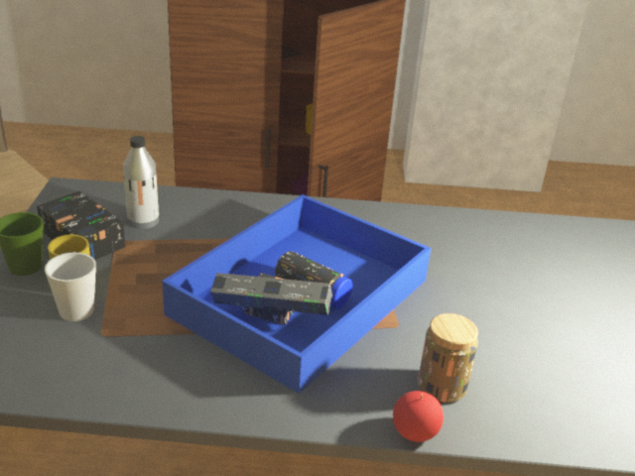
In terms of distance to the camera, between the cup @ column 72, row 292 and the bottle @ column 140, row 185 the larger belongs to the bottle.
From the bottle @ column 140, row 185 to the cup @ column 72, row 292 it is 0.32 m.
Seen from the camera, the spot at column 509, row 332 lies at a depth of 1.37 m.
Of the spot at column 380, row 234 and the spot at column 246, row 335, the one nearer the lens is the spot at column 246, row 335.
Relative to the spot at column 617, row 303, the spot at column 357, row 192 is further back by 1.03 m.
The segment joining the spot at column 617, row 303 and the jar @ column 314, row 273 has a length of 0.57 m.
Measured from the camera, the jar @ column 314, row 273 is 1.38 m away.
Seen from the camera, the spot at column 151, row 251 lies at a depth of 1.51 m.
